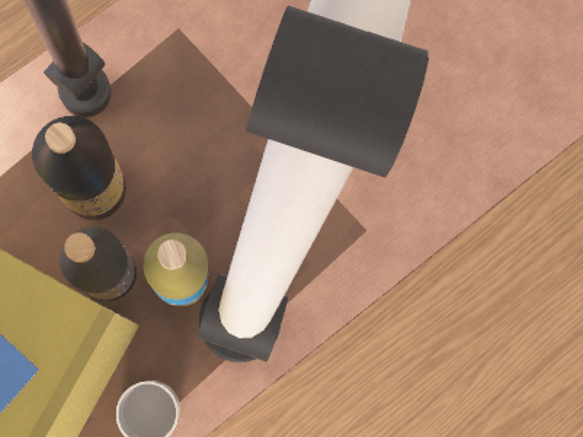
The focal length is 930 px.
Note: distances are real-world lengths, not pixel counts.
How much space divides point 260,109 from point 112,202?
706mm

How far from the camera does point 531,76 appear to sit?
135.9cm

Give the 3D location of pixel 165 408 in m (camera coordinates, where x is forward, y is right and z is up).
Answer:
(1.239, -0.168, -0.252)

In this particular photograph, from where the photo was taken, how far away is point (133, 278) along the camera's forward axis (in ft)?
4.003

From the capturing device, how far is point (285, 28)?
538 millimetres

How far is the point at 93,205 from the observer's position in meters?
1.162

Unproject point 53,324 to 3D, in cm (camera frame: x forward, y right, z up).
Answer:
(92.3, -23.9, -10.6)

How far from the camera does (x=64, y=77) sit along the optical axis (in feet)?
3.779

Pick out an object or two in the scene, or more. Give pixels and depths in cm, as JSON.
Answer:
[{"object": "bottle", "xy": [178, 269], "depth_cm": 100.0}, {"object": "mug", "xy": [147, 415], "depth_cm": 123.5}]

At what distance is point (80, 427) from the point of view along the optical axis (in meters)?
1.200

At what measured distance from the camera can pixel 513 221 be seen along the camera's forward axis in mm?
2160

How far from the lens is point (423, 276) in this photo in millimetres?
2123

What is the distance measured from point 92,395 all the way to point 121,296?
159 millimetres

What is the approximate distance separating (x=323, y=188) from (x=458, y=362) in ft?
5.036

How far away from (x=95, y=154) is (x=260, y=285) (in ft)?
0.902
